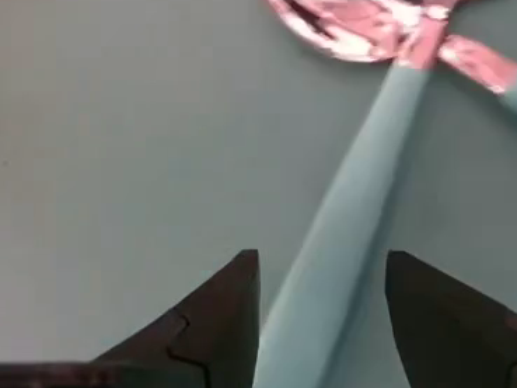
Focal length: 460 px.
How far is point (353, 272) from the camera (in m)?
0.120
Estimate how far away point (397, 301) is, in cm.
9.6
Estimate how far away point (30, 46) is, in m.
0.160
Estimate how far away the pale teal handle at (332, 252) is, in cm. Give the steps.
True span ≈ 1.7 cm
Endpoints: (305, 242), (365, 264)
Apparent span = √((365 − 305)² + (264 − 242)²) = 64 px
Distance = focal length × true span ÷ apparent span = 460 × 1.7 ÷ 64 = 12.2 cm
